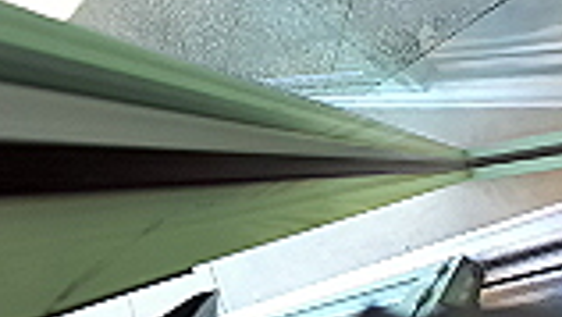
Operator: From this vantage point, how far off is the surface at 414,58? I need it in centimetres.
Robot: roughly 96.1 centimetres
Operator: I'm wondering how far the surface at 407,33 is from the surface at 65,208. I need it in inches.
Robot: roughly 41.0 inches
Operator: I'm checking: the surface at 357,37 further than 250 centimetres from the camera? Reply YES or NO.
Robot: NO
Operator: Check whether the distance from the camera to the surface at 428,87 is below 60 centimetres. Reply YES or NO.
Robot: NO
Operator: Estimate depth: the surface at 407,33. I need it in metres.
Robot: roughly 0.961 metres
